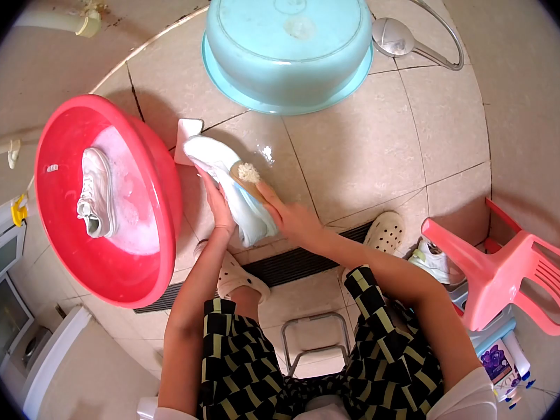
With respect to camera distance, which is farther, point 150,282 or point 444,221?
point 444,221

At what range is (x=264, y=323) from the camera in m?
0.668

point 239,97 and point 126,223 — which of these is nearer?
point 239,97

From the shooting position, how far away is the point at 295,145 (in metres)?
0.465

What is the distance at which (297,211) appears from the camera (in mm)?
385

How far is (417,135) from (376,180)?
0.546 feet

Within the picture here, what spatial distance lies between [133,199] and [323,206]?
50.5cm

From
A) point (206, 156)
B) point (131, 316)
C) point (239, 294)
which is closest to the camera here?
point (206, 156)

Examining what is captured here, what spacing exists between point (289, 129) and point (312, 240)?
0.807ft

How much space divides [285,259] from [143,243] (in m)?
0.425

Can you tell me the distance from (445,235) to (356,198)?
0.915ft

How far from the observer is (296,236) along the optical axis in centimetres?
38.7

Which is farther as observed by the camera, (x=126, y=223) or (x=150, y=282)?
(x=126, y=223)

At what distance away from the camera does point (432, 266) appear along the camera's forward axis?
495mm

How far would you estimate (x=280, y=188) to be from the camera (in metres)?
0.500

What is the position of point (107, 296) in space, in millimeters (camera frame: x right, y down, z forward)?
(-468, 231, 408)

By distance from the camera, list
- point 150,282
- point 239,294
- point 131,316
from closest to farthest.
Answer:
point 150,282 → point 239,294 → point 131,316

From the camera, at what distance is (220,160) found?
1.243 ft

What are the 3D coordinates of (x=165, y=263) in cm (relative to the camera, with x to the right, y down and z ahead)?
(-20.6, 9.5, 34.0)

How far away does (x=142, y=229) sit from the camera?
0.521 metres

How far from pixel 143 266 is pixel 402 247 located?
2.494 feet

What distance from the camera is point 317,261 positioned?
59.8cm

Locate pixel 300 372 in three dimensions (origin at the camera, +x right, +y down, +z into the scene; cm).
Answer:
(9.0, 74.5, 78.0)
